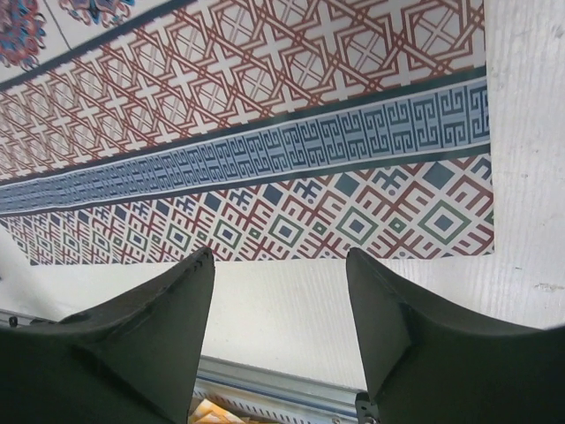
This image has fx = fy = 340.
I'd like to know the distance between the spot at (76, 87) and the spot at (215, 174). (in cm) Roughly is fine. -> Best guess: 15 cm.
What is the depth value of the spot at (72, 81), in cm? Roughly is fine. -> That's 29 cm.
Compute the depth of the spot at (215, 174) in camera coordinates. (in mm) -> The camera is 290 mm from the spot at (215, 174).
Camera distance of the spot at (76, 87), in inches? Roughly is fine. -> I'd say 12 in.
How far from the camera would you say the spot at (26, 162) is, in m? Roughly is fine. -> Its depth is about 0.38 m.
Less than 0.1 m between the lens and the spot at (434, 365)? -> yes
